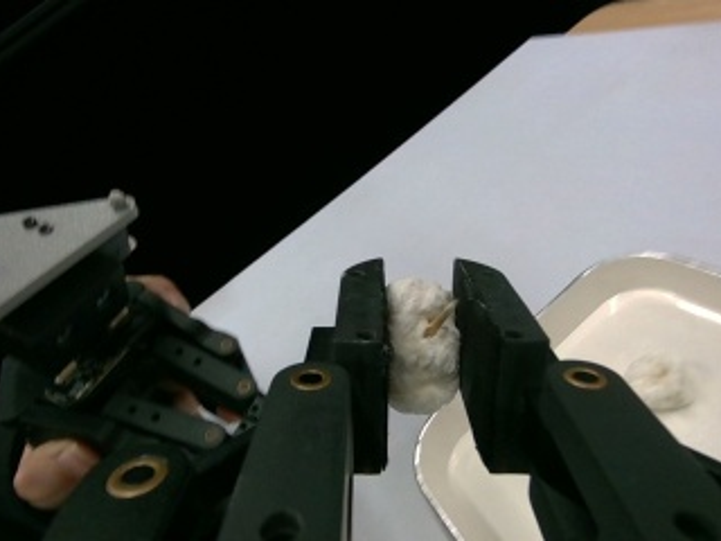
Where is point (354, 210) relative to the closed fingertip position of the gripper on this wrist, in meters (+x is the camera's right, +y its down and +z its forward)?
(-0.018, -0.067, 0.385)

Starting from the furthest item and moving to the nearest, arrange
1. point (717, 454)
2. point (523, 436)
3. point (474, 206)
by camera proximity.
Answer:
1. point (474, 206)
2. point (717, 454)
3. point (523, 436)

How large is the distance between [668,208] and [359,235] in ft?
0.835

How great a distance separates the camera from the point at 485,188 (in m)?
0.386

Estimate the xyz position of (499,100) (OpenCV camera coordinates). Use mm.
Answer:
(143, -175, 498)

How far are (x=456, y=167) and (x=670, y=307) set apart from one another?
25.5 cm

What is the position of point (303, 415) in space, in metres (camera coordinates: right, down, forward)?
(-0.007, 0.019, 0.063)

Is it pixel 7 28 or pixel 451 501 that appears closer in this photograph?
pixel 451 501

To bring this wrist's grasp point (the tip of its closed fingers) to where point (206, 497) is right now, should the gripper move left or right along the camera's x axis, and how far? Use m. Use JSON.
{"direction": "left", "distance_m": 0.033}

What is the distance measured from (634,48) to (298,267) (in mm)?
358

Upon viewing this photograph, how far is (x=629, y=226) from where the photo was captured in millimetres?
269

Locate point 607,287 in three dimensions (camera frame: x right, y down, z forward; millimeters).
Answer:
(120, 8, 234)

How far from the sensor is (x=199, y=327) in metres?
0.211

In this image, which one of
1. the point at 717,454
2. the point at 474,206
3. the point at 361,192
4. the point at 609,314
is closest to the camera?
the point at 717,454

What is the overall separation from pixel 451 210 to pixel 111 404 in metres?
0.280

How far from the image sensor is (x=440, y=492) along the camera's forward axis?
0.209m

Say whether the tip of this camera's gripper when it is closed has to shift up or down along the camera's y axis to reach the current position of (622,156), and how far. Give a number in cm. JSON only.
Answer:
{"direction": "up", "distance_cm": 8.2}

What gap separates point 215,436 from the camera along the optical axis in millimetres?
182

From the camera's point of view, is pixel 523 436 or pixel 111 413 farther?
pixel 111 413

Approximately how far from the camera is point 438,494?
208mm

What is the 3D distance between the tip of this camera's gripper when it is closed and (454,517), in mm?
133

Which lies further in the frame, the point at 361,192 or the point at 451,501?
the point at 361,192

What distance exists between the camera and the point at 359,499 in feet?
0.792

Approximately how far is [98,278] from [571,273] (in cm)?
23.0

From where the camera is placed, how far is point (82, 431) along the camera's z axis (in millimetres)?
180

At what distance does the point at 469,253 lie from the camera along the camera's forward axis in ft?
1.101

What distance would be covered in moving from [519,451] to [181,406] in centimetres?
16.6
